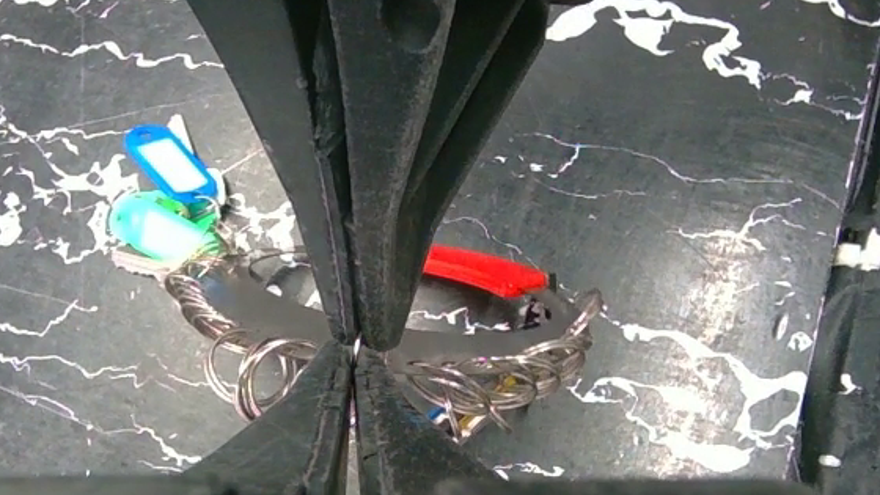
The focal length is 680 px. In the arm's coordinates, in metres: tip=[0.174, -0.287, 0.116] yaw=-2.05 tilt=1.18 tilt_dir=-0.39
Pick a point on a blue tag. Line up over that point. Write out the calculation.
Blue tag: at (159, 151)
Going straight down, the gripper lands at: (408, 405)
Offset right in the image ~ -0.095 m
Offset up in the image ~ 0.098 m
Image right, in the arm's axes = (cos(yaw), sin(yaw)) = (cos(-2.05), sin(-2.05)) = (-0.461, -0.887)
Image up, in the arm's axes = (-sin(yaw), cos(yaw)) = (0.887, -0.461)
Move = offset right * image right + offset up * image up = -0.095 * (-0.461, -0.887) + 0.098 * (0.887, -0.461) = (0.131, 0.039) m
New position = tip + move = (0.174, -0.287) + (0.131, 0.039) = (0.305, -0.248) m
Length of the move = sqrt(0.131**2 + 0.039**2) = 0.137 m
Lined up to begin with (within 0.02 m)? 0.137 >= 0.02, so no
